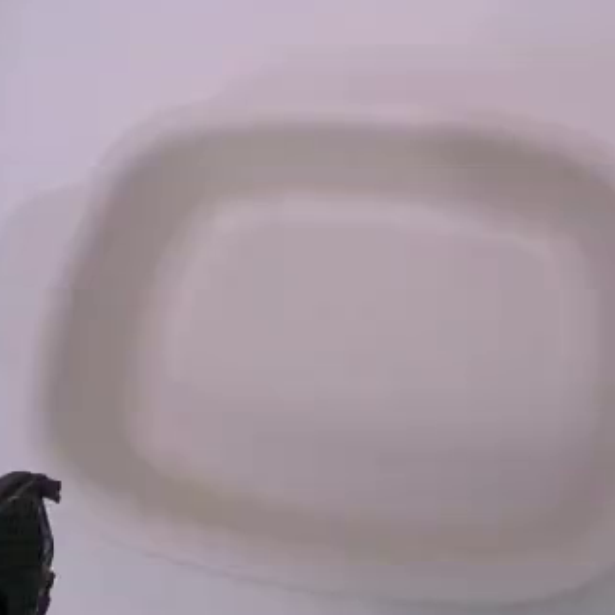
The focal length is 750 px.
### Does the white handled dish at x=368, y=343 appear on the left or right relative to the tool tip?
Left.

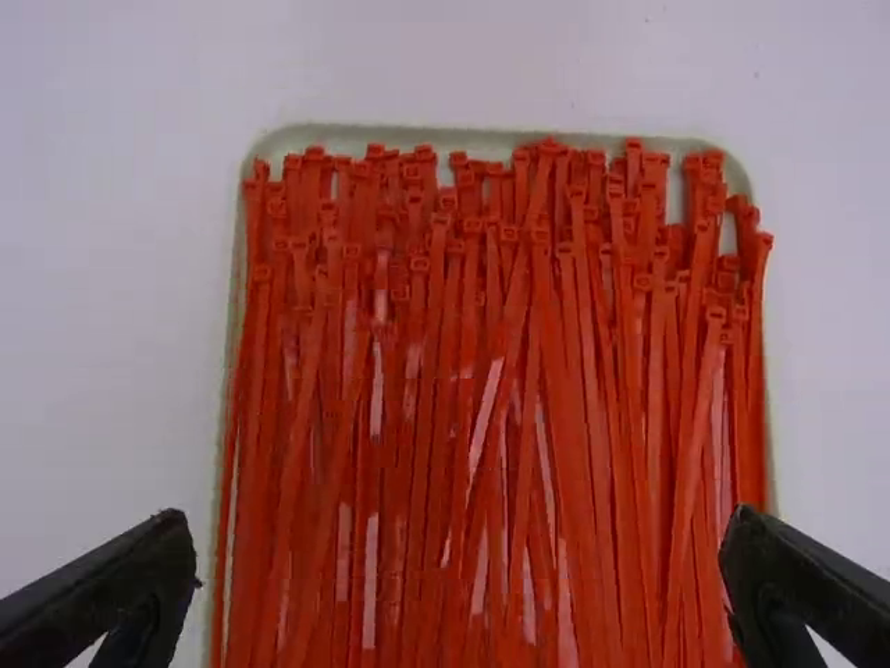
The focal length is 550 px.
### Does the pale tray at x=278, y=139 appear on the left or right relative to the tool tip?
Left.

